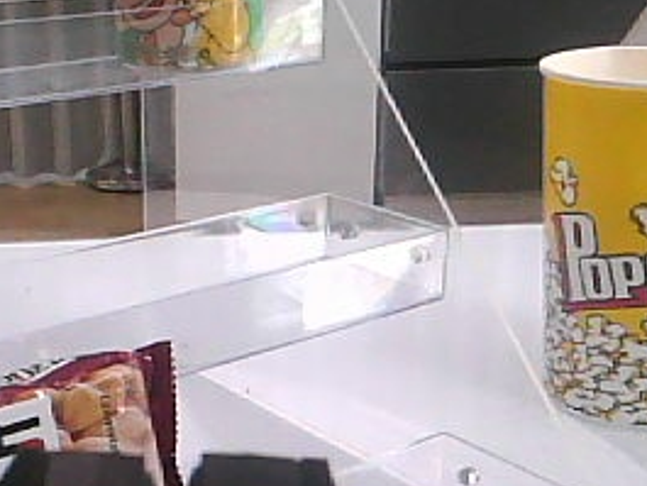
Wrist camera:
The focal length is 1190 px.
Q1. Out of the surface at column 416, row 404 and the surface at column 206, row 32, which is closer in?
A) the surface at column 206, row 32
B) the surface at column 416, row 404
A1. A

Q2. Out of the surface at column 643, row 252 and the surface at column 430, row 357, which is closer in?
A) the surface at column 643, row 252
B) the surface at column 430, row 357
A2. A

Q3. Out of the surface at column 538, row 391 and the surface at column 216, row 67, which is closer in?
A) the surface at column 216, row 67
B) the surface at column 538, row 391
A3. A

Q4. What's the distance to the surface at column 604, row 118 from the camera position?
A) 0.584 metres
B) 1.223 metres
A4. A

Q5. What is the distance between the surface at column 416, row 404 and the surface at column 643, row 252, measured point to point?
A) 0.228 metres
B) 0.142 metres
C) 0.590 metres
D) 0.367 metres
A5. B

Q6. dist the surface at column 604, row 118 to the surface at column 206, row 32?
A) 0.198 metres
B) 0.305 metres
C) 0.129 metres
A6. A

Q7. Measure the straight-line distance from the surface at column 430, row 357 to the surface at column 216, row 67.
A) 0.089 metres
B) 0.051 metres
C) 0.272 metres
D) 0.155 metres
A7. C

